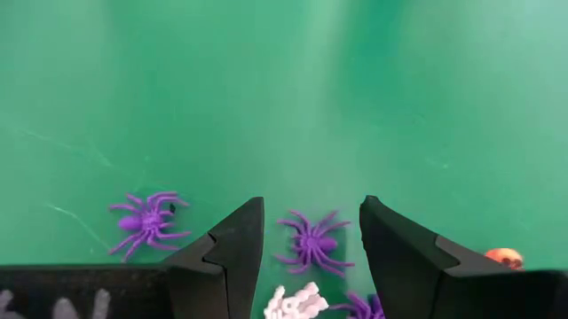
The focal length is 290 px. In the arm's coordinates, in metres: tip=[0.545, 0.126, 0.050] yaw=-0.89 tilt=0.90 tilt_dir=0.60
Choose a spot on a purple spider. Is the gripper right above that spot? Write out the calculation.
Purple spider: pixel (311, 243)
Going straight down, the gripper lands at: (306, 226)
Offset right in the picture ~ 0.002 m
Offset up in the picture ~ -0.007 m
Picture right, in the arm's axes = (cos(yaw), sin(yaw)) = (cos(-0.89), sin(-0.89)) = (0.629, -0.777)
Picture up, in the arm's axes = (-sin(yaw), cos(yaw)) = (0.777, 0.629)
Move = offset right * picture right + offset up * picture up = 0.002 * (0.629, -0.777) + (-0.007) * (0.777, 0.629) = (-0.004, -0.006) m
New position = tip + move = (0.545, 0.126) + (-0.004, -0.006) = (0.541, 0.120) m
Distance to move = sqrt((-0.004)**2 + (-0.006)**2) = 0.007 m
Lined up (within 0.02 m)? 0.007 < 0.02, so yes
